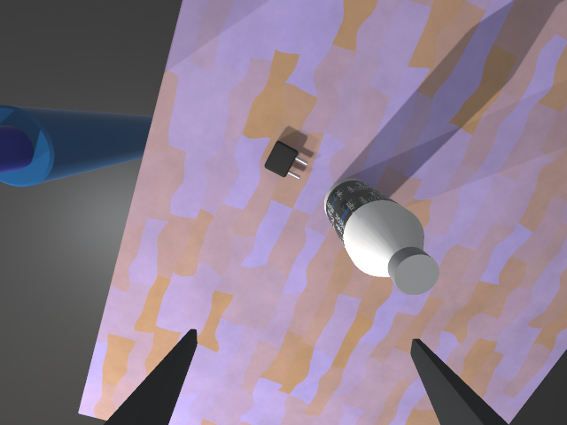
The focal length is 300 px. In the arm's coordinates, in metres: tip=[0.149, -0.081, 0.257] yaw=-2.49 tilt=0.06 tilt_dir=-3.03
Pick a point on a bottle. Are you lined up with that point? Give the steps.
Bottle: pixel (381, 235)
Going straight down, the gripper lands at: (286, 209)
Error right in the image ~ 0.065 m
Error up in the image ~ 0.024 m, after correcting for the viewing angle (in raw pixels, the point is below the landing spot)
Image right, in the arm's axes = (cos(yaw), sin(yaw)) = (cos(-2.49), sin(-2.49)) = (-0.795, -0.606)
Image up, in the arm's axes = (-sin(yaw), cos(yaw)) = (0.606, -0.795)
Move = error right * image right + error up * image up = 0.065 * (-0.795, -0.606) + 0.024 * (0.606, -0.795) = (-0.037, -0.058) m
New position = tip + move = (0.149, -0.081) + (-0.037, -0.058) = (0.112, -0.139) m
Distance to move = sqrt((-0.037)**2 + (-0.058)**2) = 0.069 m
Lined up (within 0.02 m)? 0.069 >= 0.02, so no
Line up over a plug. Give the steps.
Plug: pixel (283, 159)
Going straight down, the gripper lands at: (286, 209)
Error right in the image ~ -0.007 m
Error up in the image ~ 0.065 m
Image right, in the arm's axes = (cos(yaw), sin(yaw)) = (cos(-2.49), sin(-2.49)) = (-0.795, -0.606)
Image up, in the arm's axes = (-sin(yaw), cos(yaw)) = (0.606, -0.795)
Move = error right * image right + error up * image up = -0.007 * (-0.795, -0.606) + 0.065 * (0.606, -0.795) = (0.045, -0.047) m
New position = tip + move = (0.149, -0.081) + (0.045, -0.047) = (0.194, -0.128) m
Distance to move = sqrt(0.045**2 + (-0.047)**2) = 0.065 m
Lined up before the move (within 0.02 m)? 0.065 >= 0.02, so no
